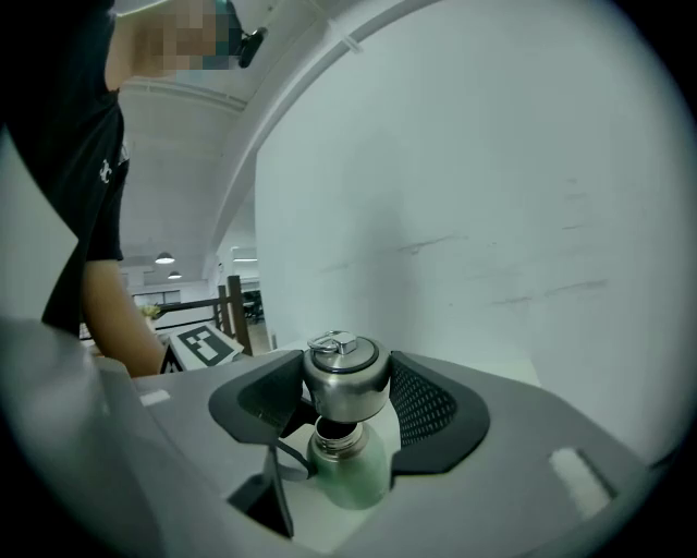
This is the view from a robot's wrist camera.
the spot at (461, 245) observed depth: 303 millimeters
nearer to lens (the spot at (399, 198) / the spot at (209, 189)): The spot at (399, 198)
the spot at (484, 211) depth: 265 millimeters
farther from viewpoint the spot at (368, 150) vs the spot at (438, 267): The spot at (368, 150)
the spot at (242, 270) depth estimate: 4201 millimeters
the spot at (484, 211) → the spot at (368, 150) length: 362 millimeters
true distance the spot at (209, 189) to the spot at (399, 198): 2795 millimeters
